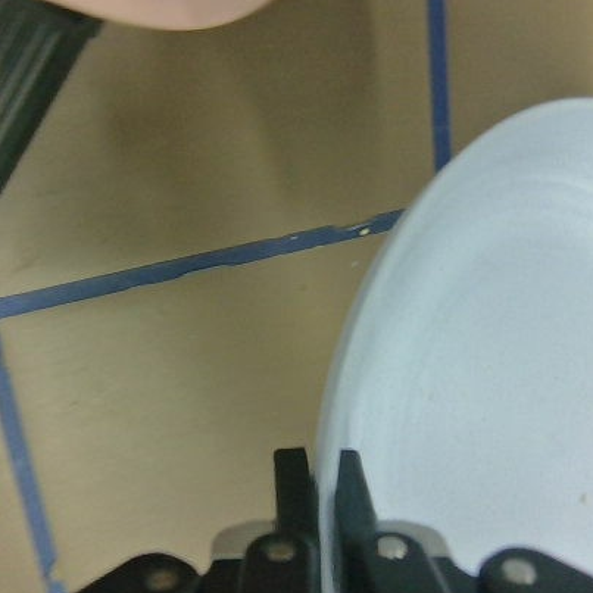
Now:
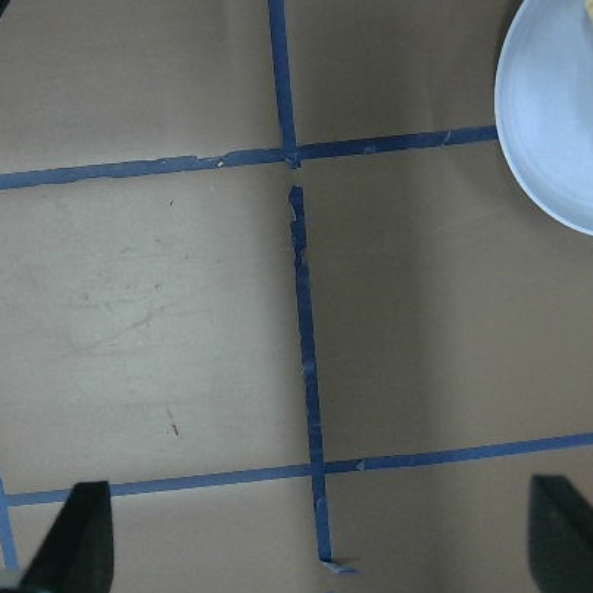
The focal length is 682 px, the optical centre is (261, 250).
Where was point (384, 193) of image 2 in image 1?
hidden
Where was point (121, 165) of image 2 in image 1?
[239, 249]
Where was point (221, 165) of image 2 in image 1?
[365, 233]
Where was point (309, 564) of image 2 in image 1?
out of view
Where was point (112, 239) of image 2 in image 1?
[229, 344]
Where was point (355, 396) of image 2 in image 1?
hidden
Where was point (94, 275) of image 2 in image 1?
[207, 394]
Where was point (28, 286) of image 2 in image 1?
[120, 420]
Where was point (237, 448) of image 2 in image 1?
hidden
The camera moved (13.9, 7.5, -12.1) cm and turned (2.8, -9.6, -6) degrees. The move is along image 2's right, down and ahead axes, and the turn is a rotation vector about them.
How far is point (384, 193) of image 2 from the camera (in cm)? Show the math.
In image 1: hidden, so can't triangulate
Depth by eye ≈ 46.9 cm
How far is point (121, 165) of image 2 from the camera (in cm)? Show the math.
In image 1: (239, 249)
Lens distortion: small
With the camera's turn undone = (239, 249) rotated by (-2.8, 9.6, 6) degrees = (352, 286)
Shift in x = 352 - 121 = 231 px
Pixels from centre = 352 - 261 = 91 px
Depth = (focal length * move right - pixels from centre * move ahead) / shift = (682 * 13.9 - 91 * (-12.1)) / 231 = (9479.8 - (-1101.1)) / 231 = 10580.9 / 231 = 45.8 cm
